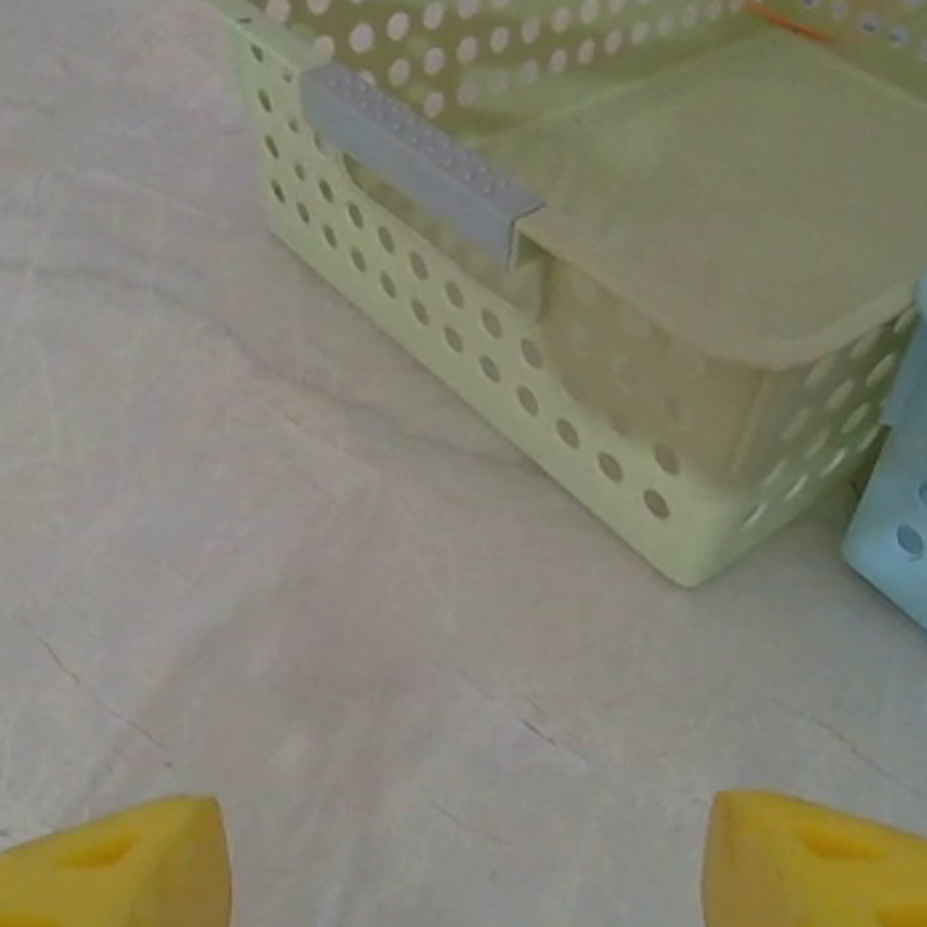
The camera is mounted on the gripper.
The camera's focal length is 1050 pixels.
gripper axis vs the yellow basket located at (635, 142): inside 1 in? no
